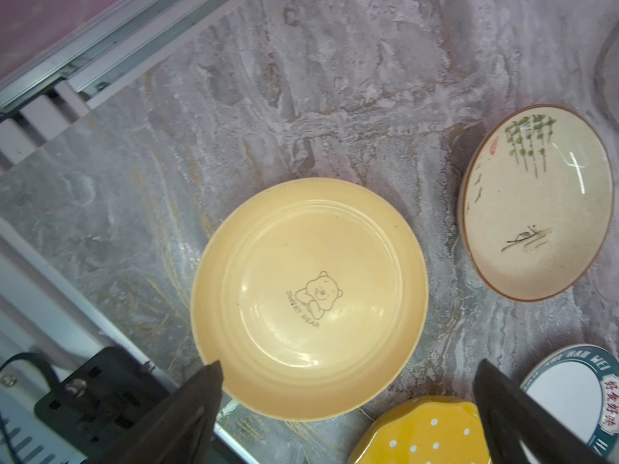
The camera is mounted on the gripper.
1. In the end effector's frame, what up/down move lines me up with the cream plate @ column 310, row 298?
3.1 inches down.
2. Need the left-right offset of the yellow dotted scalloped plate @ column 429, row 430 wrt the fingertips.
3.6 inches right.
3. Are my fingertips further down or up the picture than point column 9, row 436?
Up.
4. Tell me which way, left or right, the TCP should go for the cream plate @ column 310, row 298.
Left.
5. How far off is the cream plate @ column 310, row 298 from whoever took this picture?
Approx. 9.8 inches.
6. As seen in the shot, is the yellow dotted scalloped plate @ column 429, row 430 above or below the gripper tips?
Below.
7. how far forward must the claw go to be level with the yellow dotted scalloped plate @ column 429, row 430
Approx. 3.9 inches.
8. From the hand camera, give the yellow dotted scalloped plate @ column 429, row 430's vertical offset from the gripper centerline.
8.9 inches down.
